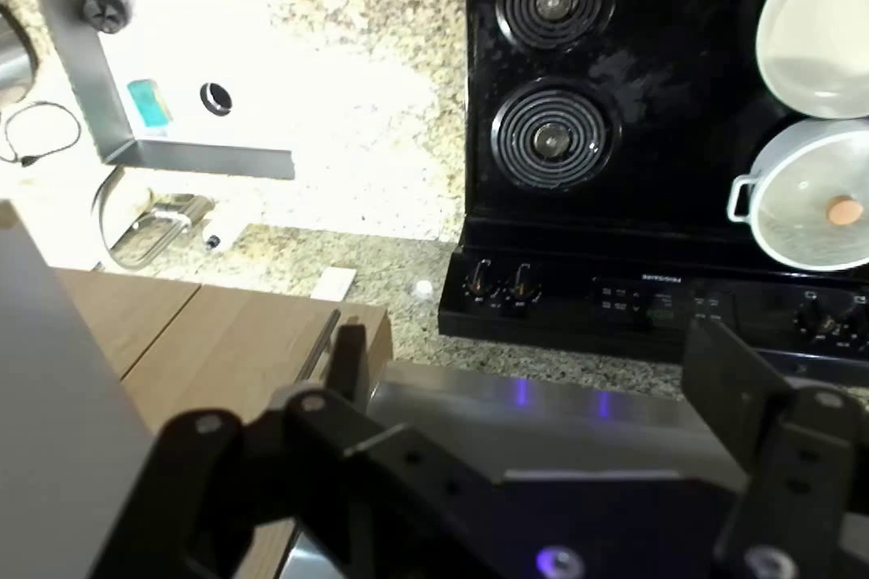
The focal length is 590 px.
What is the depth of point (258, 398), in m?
0.619
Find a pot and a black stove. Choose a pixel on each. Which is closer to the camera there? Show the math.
Pot: pixel (838, 199), depth: about 93.1 cm
Black stove: pixel (627, 113), depth: about 103.4 cm
Compare the depths: 93.1 < 103.4
Closer to the camera: pot
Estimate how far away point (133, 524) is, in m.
0.084
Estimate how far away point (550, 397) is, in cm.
43.1
